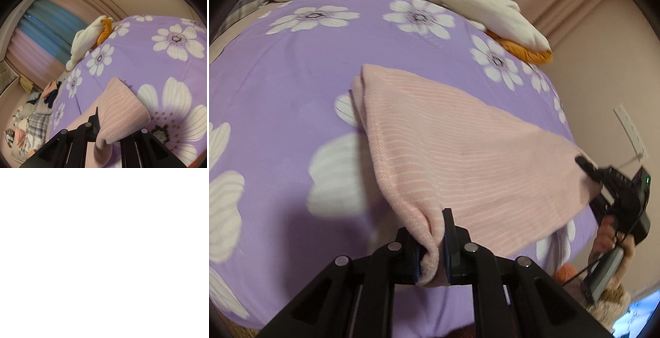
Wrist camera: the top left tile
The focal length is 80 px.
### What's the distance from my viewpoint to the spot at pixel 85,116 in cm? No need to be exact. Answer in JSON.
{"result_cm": 22}

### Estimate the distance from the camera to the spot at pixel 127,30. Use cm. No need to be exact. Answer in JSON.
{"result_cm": 45}

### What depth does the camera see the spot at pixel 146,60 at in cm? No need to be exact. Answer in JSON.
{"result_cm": 23}

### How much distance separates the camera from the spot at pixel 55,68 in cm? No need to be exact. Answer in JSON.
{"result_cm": 133}

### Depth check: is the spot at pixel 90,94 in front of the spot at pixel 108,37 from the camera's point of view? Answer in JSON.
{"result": true}

